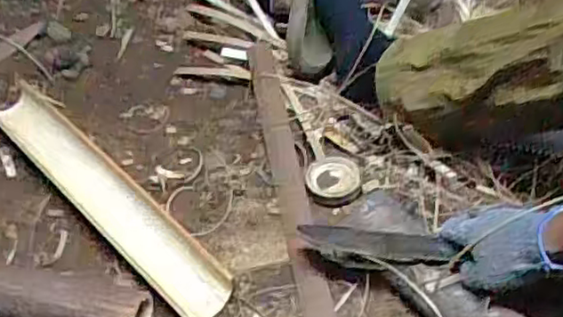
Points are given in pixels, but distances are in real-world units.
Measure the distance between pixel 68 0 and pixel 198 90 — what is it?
327mm

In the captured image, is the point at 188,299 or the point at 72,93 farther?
the point at 72,93

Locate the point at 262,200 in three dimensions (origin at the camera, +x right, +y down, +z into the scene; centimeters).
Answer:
(-2.5, 5.6, 87.5)

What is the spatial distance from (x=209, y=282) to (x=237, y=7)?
485 millimetres

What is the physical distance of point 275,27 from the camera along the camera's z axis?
1037mm

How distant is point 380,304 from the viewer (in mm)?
762

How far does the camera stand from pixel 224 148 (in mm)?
934

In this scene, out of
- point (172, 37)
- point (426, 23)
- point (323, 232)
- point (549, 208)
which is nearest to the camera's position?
point (549, 208)

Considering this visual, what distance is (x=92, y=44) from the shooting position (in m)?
1.113

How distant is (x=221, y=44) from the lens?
41.64 inches

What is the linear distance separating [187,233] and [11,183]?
0.977ft

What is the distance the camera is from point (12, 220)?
0.909 m

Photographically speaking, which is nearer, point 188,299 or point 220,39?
point 188,299

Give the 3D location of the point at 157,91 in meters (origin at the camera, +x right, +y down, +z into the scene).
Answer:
(-0.195, -0.106, 1.052)

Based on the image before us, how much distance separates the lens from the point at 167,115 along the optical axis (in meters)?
0.987

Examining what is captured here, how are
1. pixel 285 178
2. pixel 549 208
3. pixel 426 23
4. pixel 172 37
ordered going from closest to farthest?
pixel 549 208 < pixel 285 178 < pixel 426 23 < pixel 172 37

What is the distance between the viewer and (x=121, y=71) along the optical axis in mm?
1078

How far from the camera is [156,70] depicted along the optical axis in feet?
3.501

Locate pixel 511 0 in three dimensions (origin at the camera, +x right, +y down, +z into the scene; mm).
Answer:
(372, -255, 1083)

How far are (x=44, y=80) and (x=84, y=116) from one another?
10.9 centimetres

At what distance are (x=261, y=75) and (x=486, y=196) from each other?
37.1cm

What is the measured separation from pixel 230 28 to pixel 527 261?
0.621 m
